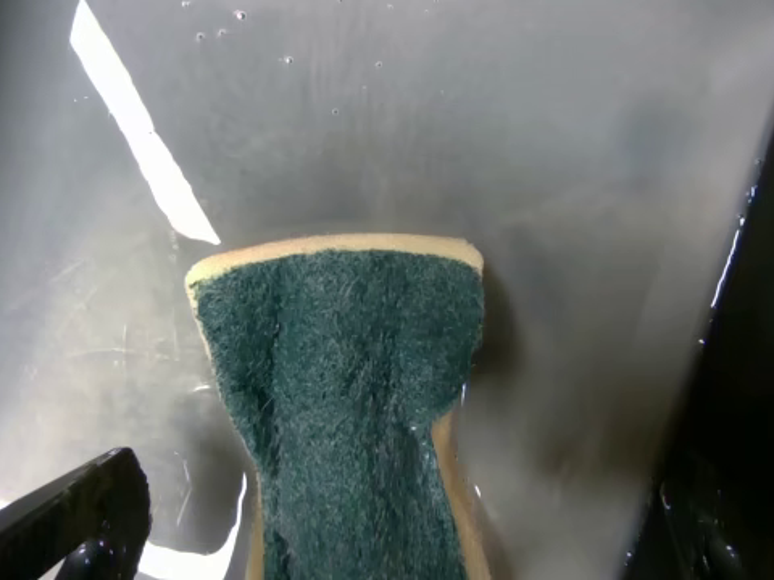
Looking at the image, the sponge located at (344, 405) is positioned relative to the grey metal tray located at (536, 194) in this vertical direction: down.
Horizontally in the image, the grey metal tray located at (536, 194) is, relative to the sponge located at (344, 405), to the right.
